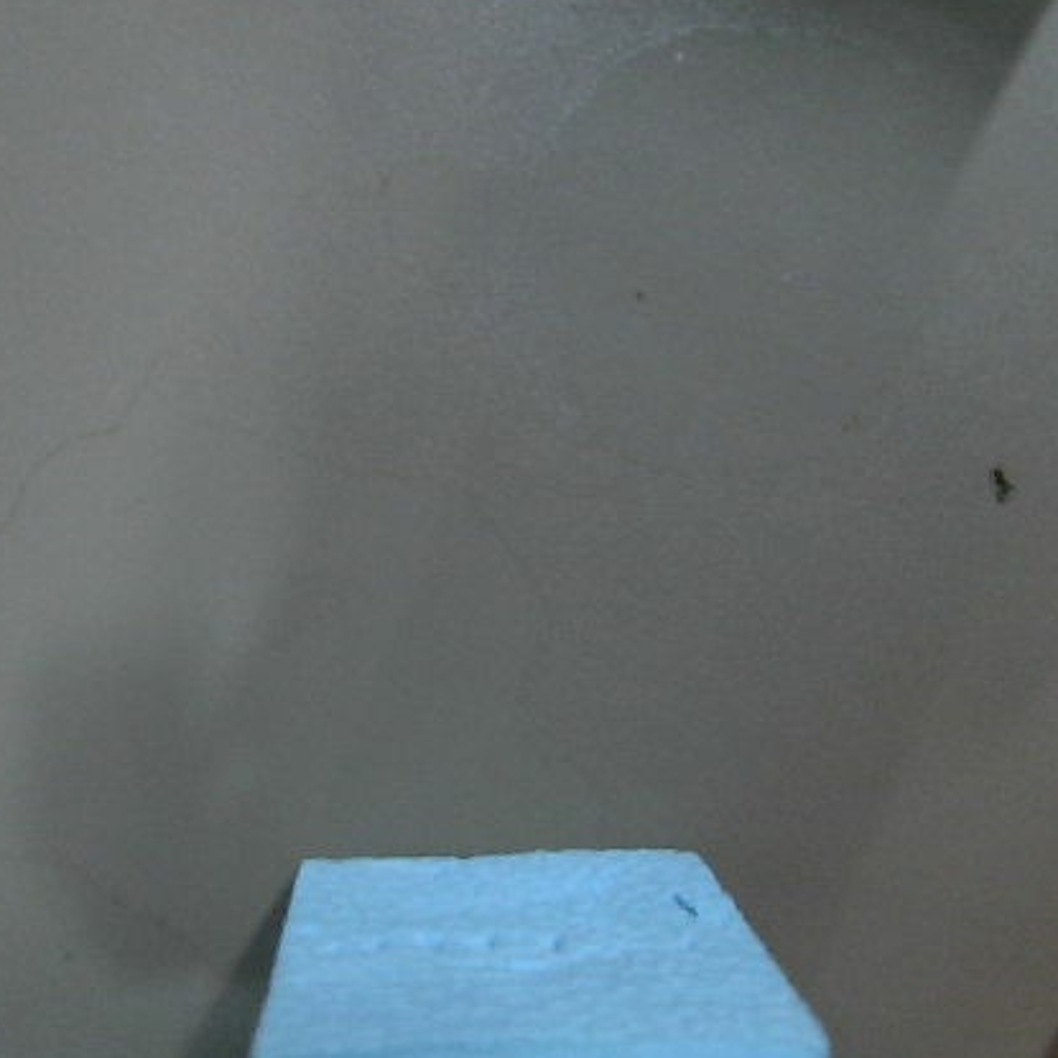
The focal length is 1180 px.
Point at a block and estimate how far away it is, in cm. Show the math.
Pixel: (574, 980)
Edges: (274, 980), (786, 980)
Size in the image = 786 - 274 = 512 px
True size ≈ 5.5 cm
Depth = focal length × true size / size in the image = 1180 × 5.5 / 512 = 12.7 cm
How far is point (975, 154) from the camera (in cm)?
17.3
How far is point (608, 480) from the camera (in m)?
0.173
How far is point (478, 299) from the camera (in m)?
0.171
